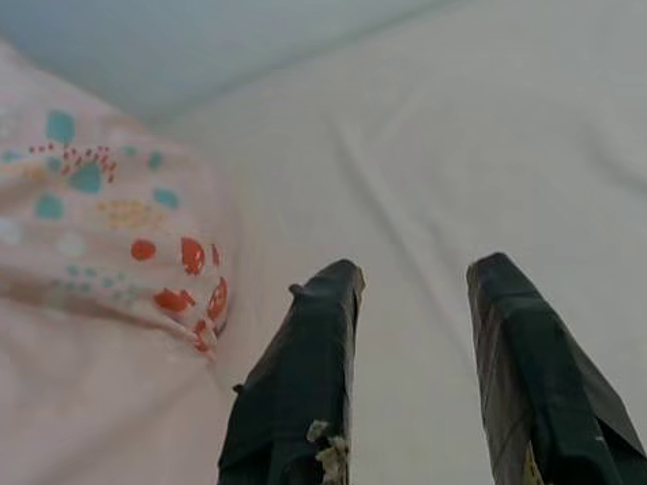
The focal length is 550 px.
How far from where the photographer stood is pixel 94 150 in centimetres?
44.4

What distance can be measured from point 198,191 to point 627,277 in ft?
1.238

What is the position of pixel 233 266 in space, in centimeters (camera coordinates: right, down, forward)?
(-8.7, 2.3, 54.9)

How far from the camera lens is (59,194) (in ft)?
1.310

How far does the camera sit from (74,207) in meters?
0.399

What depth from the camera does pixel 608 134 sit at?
1.561ft

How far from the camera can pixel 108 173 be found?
1.471ft

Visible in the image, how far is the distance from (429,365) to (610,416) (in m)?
0.344

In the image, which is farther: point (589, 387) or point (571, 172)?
point (571, 172)

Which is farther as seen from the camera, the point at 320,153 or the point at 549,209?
the point at 320,153

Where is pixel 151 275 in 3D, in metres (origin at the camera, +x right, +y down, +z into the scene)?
(-0.122, 0.024, 0.404)

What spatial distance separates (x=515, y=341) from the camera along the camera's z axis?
0.241ft

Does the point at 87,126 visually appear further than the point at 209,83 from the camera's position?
No

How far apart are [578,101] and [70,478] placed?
0.508 metres

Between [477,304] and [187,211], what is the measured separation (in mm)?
421

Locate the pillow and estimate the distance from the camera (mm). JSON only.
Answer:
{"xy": [45, 249], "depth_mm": 338}

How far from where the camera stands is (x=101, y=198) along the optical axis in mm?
426

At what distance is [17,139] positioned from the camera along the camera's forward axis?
0.412 m
